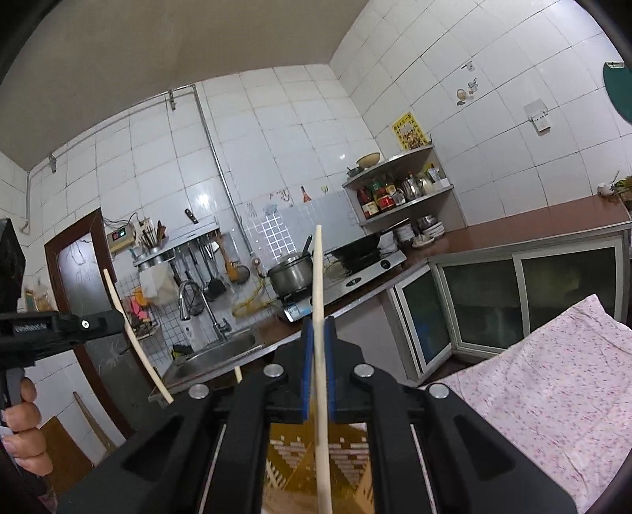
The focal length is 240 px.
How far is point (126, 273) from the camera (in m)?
1.19
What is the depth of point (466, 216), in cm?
147.3
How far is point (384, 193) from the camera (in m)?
1.63
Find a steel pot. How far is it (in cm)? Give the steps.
Location: (290, 275)
Opposite edges: (286, 257), (299, 290)
Span in the image = √((299 - 286)² + (290 - 257)²) = 35 px
Physical span ≈ 17.5 cm
Distance = focal length · physical span / span in the image = 240 · 17.5 / 35 = 120.0 cm
